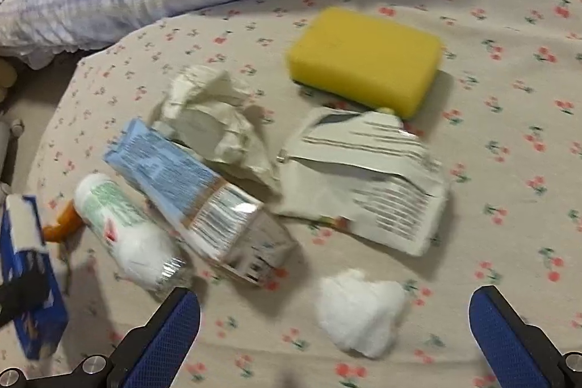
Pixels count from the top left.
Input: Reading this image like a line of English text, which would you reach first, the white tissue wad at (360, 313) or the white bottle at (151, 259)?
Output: the white bottle
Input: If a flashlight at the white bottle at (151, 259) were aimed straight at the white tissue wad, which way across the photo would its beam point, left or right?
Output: right
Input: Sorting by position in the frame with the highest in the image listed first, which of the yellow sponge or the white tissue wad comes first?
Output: the yellow sponge
